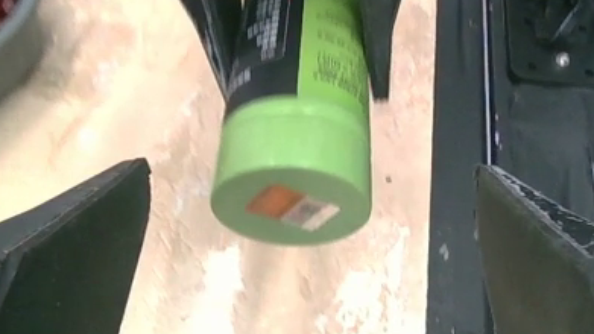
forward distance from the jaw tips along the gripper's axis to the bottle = 3.3cm
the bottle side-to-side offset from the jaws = 0.5cm left
